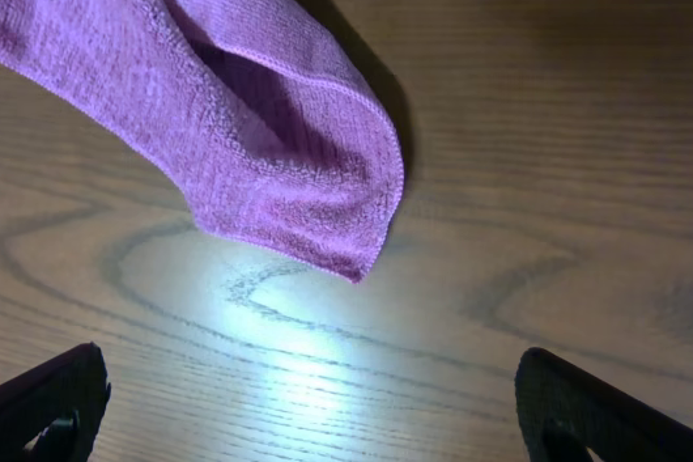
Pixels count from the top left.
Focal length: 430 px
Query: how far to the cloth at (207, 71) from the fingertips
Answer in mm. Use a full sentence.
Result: The Euclidean distance from the gripper fingertips to the cloth at (207, 71) is 157 mm.
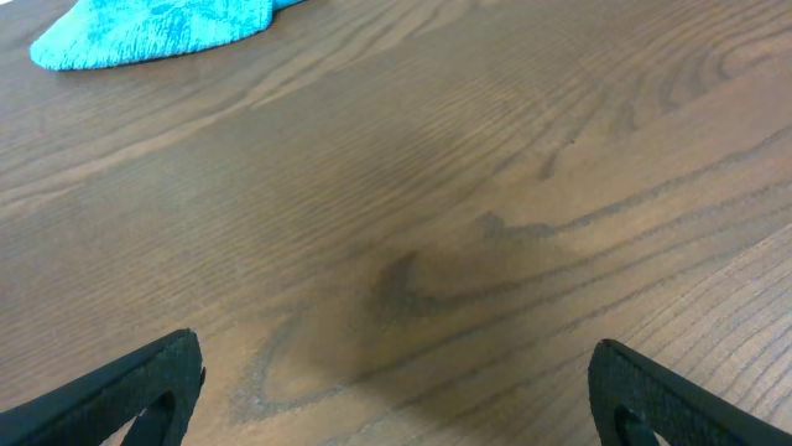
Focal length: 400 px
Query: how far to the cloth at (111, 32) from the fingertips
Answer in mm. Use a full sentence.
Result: The Euclidean distance from the gripper fingertips to the cloth at (111, 32) is 417 mm.
